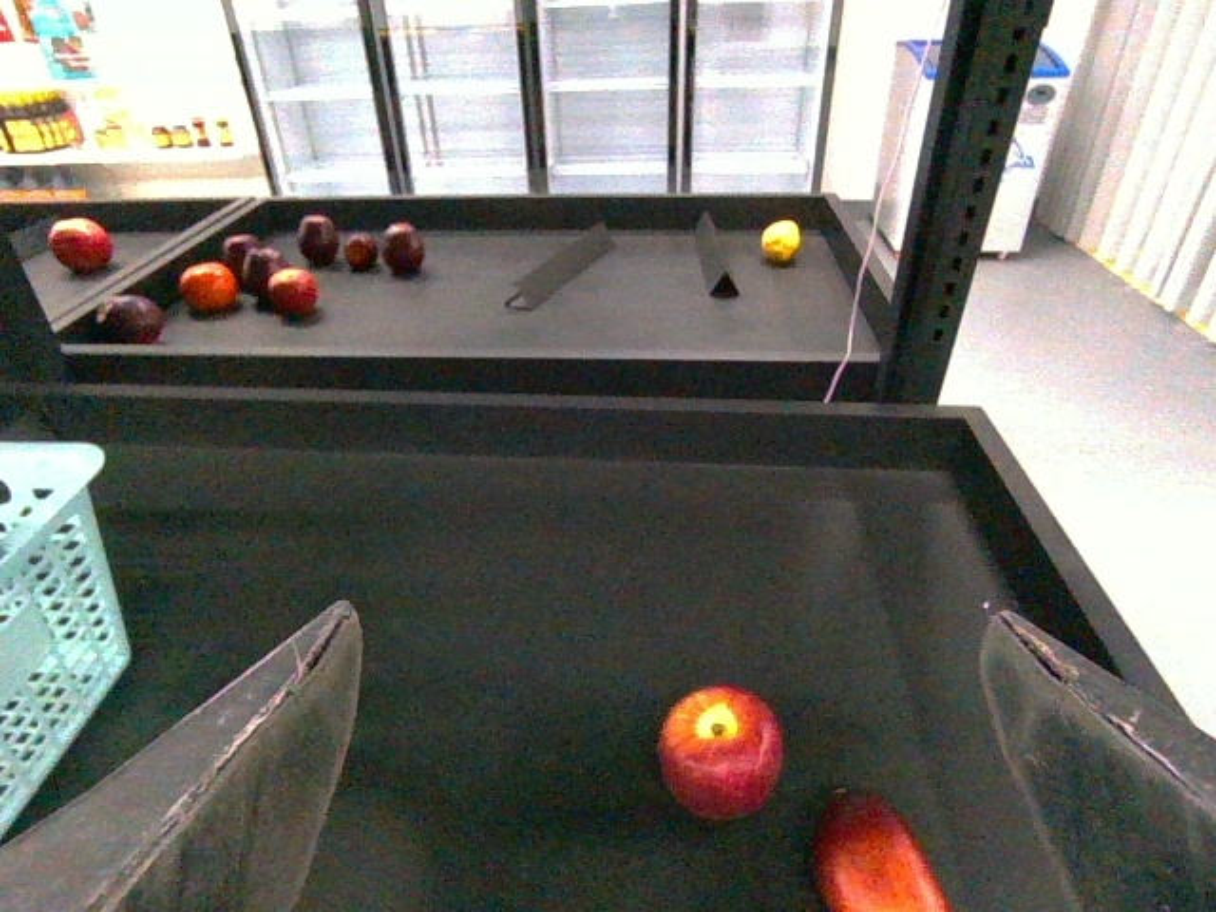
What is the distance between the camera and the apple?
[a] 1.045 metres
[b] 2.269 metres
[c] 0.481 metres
[c] 0.481 metres

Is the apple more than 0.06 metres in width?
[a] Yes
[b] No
[a] Yes

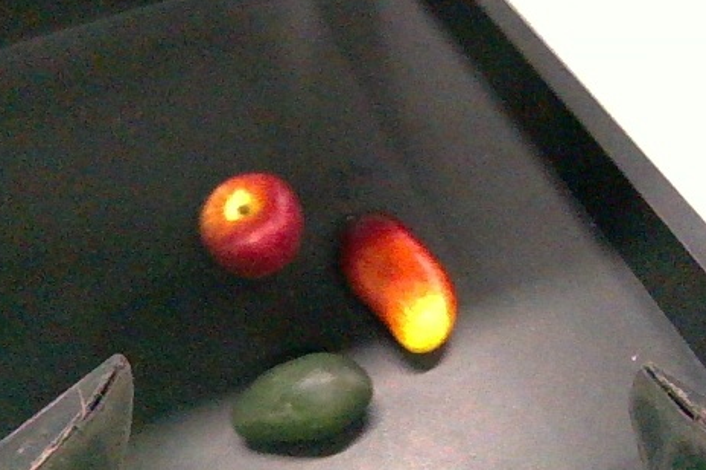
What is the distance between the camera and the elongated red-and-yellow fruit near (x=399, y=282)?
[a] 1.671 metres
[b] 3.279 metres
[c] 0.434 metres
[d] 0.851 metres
[c] 0.434 metres

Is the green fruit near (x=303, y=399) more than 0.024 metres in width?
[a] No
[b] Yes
[b] Yes

